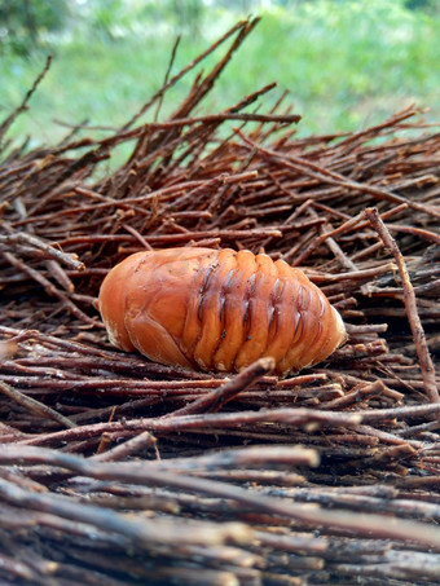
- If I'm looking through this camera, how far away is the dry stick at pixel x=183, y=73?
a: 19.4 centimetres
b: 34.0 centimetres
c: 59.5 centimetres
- a
